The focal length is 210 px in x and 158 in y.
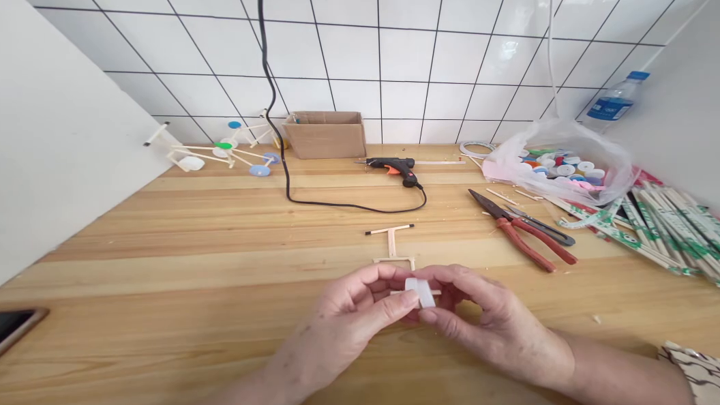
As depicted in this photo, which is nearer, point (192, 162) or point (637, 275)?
point (637, 275)

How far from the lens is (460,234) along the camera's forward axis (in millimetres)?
300

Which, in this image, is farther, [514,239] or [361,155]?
[361,155]

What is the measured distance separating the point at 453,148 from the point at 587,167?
0.962ft

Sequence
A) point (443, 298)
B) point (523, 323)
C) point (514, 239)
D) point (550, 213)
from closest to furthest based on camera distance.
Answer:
point (523, 323) → point (443, 298) → point (514, 239) → point (550, 213)

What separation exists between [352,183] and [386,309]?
0.984ft

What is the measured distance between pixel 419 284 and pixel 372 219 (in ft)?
0.556

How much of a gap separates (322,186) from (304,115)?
8.55 inches

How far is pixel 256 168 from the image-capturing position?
0.444 m

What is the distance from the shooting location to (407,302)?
176 mm

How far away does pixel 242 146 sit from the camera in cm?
55.9

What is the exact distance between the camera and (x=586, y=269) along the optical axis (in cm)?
23.5

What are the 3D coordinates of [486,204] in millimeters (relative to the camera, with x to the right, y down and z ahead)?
(212, 6, 323)

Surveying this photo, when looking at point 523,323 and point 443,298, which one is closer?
point 523,323

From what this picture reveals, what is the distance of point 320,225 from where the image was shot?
0.347 m

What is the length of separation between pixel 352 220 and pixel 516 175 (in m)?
0.313

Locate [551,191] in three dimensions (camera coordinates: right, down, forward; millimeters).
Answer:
(343, -25, 320)

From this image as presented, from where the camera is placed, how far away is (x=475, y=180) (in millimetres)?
392

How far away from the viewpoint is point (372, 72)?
391 millimetres

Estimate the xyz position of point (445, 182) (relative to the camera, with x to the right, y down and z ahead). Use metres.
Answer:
(0.170, -0.051, 0.396)

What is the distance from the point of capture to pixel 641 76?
0.281 metres

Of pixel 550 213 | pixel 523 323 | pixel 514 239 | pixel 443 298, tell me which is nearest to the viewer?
pixel 523 323

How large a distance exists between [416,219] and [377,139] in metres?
0.323
